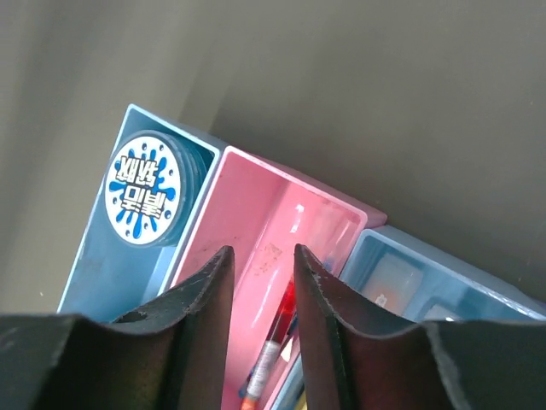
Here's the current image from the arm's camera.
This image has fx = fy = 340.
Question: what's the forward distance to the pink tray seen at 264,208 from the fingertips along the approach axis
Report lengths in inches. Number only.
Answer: 2.3

